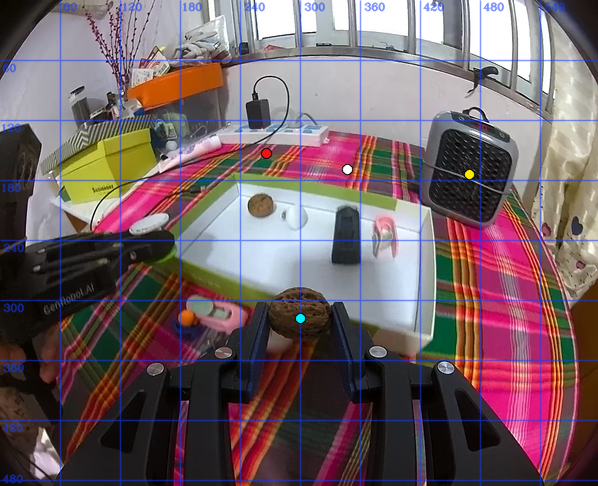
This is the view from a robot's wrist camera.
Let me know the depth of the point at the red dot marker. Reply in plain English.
The point at the red dot marker has a depth from the camera of 39.8 centimeters.
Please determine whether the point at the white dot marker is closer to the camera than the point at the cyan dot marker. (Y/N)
N
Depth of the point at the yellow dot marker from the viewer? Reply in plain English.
Along the camera's viewing axis, the point at the yellow dot marker is 19.3 centimeters out.
